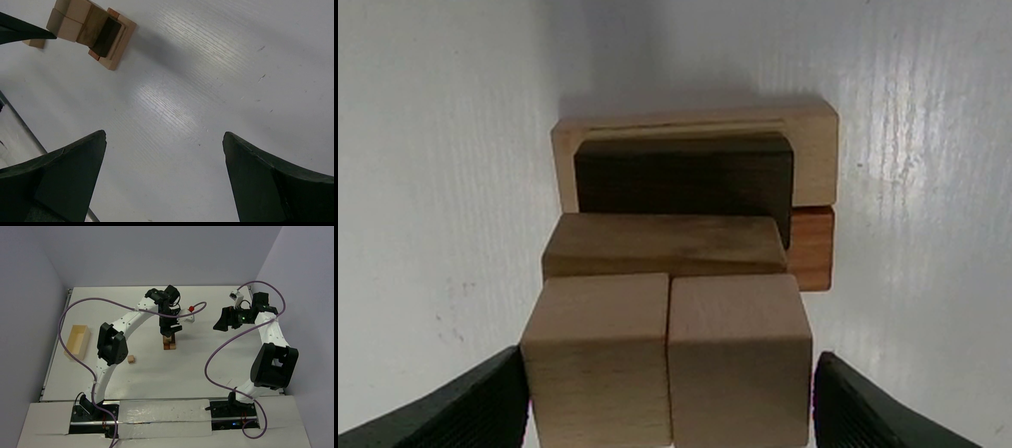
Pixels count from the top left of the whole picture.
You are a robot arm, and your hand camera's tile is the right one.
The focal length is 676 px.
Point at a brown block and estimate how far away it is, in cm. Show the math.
Location: (661, 242)
Edge pixels: (548, 245), (780, 243)
Size in pixels = √((780 - 548)² + (245 - 243)²) = 232 px
True size ≈ 5.7 cm
Depth = focal length · true size / size in pixels = 676 · 5.7 / 232 = 16.6 cm
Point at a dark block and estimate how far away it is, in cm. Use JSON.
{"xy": [684, 182], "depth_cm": 18.3}
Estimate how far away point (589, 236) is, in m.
0.17
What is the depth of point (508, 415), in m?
0.13
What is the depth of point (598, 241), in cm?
16.7
